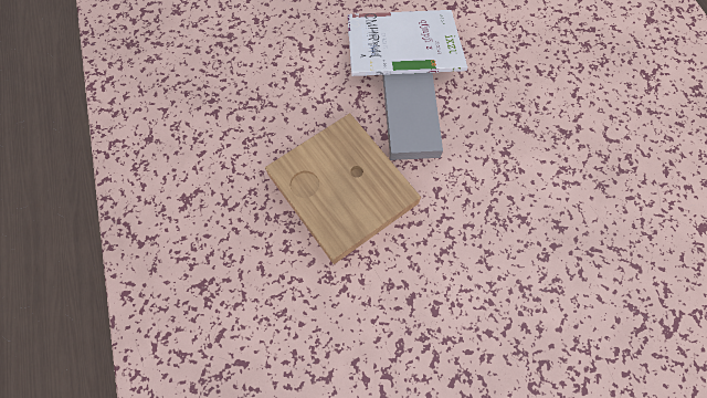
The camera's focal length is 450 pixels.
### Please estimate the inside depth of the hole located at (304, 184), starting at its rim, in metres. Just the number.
0.004

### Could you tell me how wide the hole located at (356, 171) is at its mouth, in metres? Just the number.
0.010

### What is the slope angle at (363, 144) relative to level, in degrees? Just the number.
0

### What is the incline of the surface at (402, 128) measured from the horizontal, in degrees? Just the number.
0

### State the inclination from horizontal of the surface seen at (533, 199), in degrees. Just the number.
0

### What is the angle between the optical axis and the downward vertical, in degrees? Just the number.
21

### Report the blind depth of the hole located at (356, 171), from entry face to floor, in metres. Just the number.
0.006

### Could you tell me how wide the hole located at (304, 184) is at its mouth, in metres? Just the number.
0.023

